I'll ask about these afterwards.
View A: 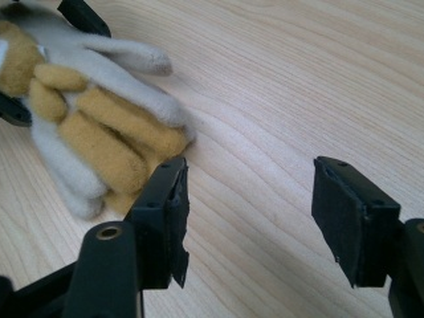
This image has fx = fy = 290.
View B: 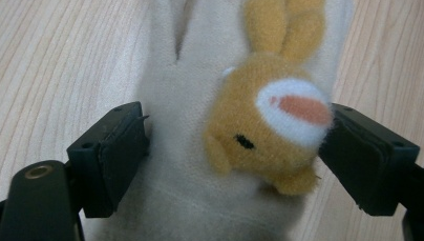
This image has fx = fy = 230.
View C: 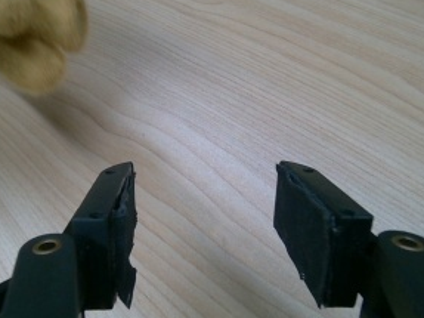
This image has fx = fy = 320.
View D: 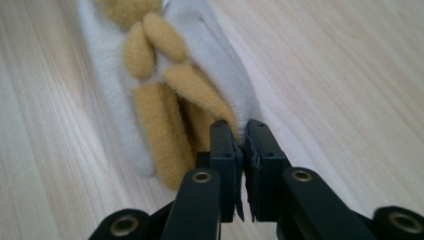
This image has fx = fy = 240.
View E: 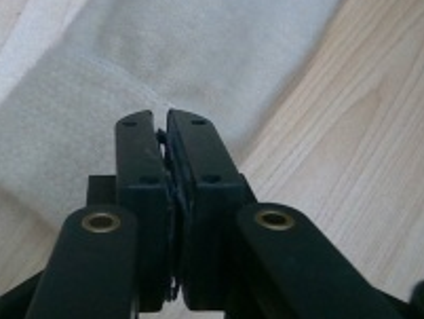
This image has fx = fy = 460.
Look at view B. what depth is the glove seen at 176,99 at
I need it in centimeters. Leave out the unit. 7.8
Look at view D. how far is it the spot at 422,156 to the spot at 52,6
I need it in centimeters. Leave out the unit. 32.2
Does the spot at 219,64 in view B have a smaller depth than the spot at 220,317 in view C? yes
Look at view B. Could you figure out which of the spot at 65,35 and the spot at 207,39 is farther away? spot at 65,35
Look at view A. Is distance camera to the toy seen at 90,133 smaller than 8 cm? no
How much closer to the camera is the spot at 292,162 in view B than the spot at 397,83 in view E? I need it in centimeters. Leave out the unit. 13.8
